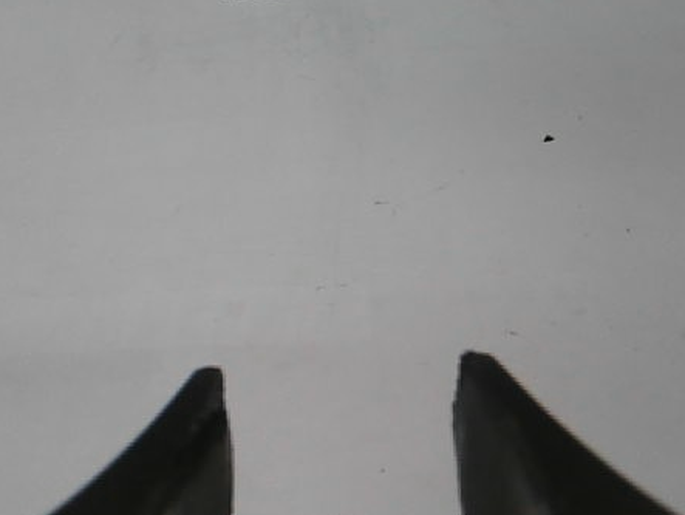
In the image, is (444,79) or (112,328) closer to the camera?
(112,328)

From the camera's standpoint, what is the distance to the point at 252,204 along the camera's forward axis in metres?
0.406

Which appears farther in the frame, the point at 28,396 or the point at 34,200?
the point at 34,200

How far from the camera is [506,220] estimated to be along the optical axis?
1.275 feet

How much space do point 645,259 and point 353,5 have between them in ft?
0.732

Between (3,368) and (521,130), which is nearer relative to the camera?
(3,368)

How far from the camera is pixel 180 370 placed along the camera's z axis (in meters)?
0.372

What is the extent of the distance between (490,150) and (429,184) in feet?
0.127

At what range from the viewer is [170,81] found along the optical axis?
443 mm

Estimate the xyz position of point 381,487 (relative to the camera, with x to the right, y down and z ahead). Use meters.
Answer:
(0.017, 0.101, 0.343)

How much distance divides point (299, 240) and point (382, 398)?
9.2cm

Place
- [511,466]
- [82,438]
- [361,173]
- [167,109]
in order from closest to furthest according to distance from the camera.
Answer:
[511,466] < [82,438] < [361,173] < [167,109]

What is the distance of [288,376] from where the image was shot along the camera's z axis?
14.45 inches

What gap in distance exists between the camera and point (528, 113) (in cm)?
41.2

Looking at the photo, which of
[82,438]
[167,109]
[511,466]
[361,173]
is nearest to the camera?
[511,466]

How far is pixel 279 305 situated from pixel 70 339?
0.106 m

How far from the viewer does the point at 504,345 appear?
14.30 inches

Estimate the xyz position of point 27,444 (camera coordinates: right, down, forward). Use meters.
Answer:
(-0.148, 0.087, 0.365)

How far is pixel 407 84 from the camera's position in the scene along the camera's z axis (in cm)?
42.8

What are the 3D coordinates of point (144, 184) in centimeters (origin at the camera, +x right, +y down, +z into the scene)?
(-10.9, -4.0, 41.6)

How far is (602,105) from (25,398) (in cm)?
33.2

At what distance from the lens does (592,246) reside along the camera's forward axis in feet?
1.242

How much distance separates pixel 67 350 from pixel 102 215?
75 millimetres
